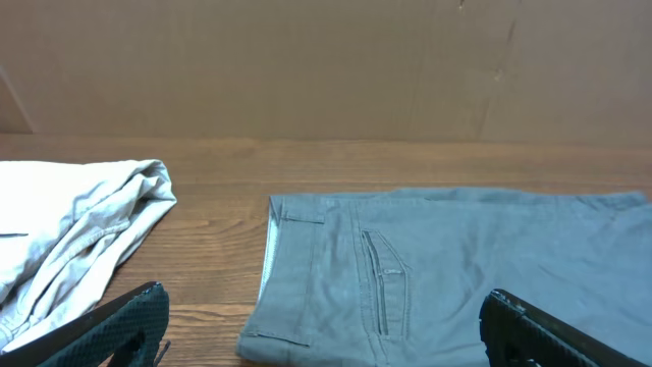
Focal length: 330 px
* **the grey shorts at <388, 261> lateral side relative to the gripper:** right
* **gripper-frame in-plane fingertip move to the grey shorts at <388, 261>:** right by 6 cm, down by 15 cm
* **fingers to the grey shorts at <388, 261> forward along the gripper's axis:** 20 cm
